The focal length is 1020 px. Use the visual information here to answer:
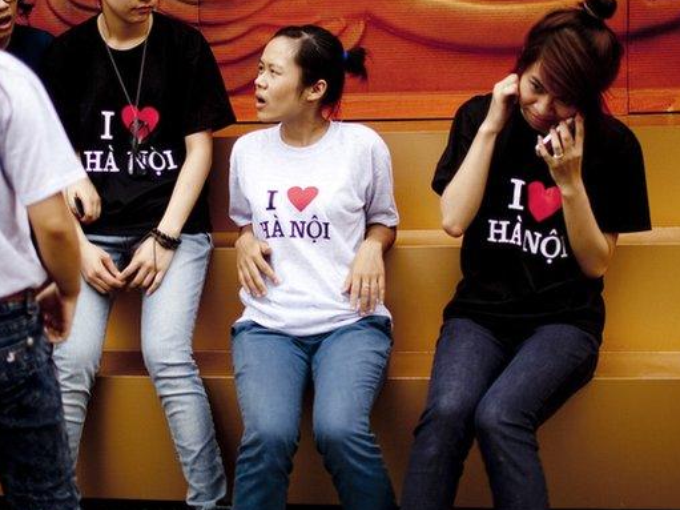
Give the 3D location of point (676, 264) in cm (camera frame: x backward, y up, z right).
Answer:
(-301, -3, 97)

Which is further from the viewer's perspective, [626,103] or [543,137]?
[626,103]

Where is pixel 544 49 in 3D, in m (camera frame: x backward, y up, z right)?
(-2.45, 0.49, 0.49)

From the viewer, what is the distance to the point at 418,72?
4146 millimetres

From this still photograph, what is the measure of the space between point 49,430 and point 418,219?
181 cm

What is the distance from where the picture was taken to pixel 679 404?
2.77 m

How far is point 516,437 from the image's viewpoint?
228 centimetres

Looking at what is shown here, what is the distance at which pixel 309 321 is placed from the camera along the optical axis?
2622 millimetres

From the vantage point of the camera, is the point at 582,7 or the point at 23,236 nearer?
the point at 23,236

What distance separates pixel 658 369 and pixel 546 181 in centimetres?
66

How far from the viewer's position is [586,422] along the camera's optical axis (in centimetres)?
279

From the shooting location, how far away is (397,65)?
4141 millimetres

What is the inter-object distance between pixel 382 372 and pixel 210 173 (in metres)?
1.08

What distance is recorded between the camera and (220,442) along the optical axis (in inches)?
113

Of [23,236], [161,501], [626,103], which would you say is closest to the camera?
[23,236]

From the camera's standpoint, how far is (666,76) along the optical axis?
13.4ft

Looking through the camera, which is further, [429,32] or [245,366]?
[429,32]

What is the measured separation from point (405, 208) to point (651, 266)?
0.79 m

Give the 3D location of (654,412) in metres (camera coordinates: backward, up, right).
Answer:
(-2.77, -0.42, 0.84)

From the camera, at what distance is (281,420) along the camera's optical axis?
2.40 m

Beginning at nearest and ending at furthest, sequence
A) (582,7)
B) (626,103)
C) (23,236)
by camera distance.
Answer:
(23,236)
(582,7)
(626,103)

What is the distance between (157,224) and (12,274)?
120cm

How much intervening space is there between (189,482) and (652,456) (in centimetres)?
125
